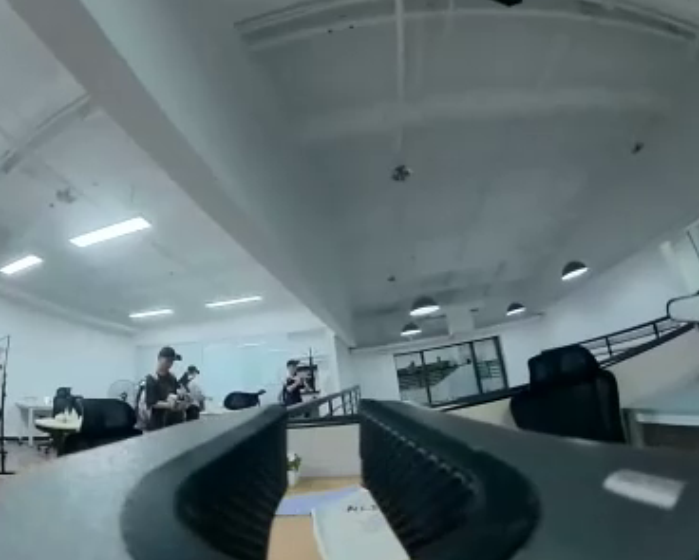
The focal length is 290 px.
Which has the larger distance to the camera, the point at (280, 310) or the point at (282, 207)? Answer: point at (280, 310)
Camera-to-point at (530, 76) range? Answer in m. Answer: 2.35
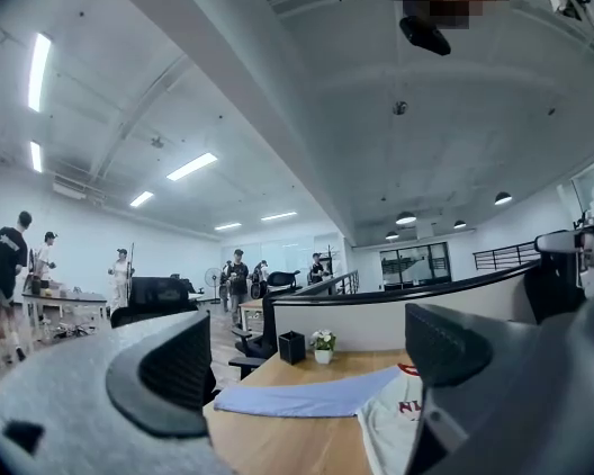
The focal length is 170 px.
Which has the larger distance to the camera, the point at (343, 226) or the point at (338, 144)? Answer: point at (343, 226)
Camera-to-point at (224, 123) range? Answer in m. Answer: 2.48
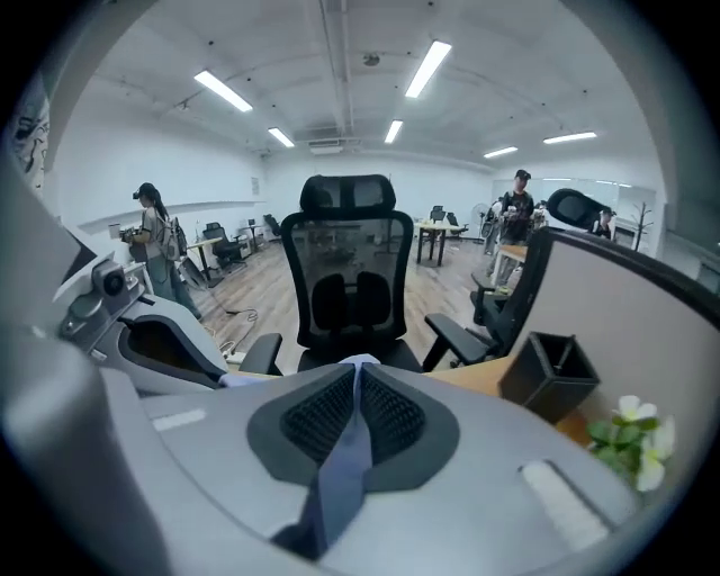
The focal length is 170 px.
Which has the larger distance to the camera, the point at (296, 226) or the point at (271, 350)? Answer: point at (296, 226)
Camera-to-point at (489, 252) range? Answer in m. Answer: 3.75
